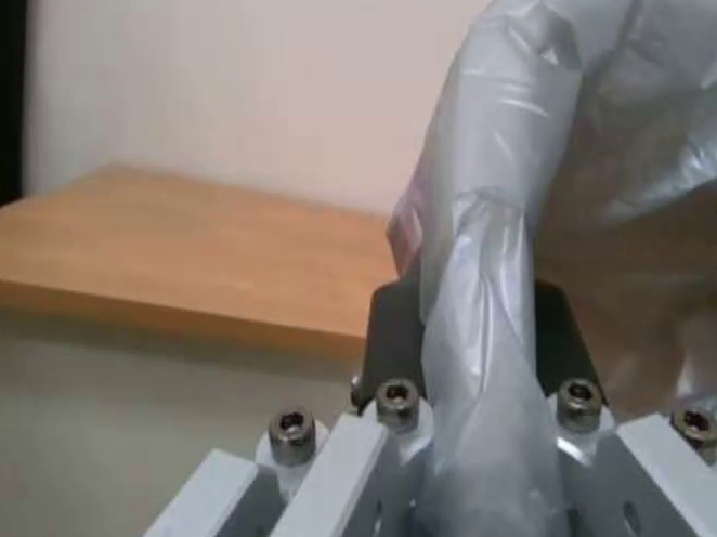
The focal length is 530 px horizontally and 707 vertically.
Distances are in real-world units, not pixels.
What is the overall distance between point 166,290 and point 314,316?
9.1cm

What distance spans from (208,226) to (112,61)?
24.8 centimetres

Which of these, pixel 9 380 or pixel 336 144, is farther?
pixel 336 144

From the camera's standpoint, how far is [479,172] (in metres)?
0.111

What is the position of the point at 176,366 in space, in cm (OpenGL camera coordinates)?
(-11.1, -4.5, -33.8)

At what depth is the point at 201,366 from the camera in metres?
0.338

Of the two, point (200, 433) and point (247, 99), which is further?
point (247, 99)

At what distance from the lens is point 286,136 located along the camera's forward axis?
2.102ft

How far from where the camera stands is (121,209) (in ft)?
1.561

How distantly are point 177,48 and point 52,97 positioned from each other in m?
0.143

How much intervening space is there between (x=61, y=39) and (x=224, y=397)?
0.435 m

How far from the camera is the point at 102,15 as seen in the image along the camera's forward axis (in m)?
0.606

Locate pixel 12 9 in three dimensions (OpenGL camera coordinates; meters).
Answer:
(-0.353, 0.200, -0.574)

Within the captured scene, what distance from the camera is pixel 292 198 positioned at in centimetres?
65.5

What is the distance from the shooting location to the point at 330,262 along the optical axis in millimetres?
449

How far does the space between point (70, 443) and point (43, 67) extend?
39.9 centimetres

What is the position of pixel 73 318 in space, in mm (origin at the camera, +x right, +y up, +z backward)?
(-167, -22, -328)

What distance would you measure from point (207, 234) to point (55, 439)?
0.161 metres

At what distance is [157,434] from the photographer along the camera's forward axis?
0.347 metres

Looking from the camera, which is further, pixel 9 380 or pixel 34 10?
pixel 34 10

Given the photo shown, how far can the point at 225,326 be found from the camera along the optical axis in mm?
320
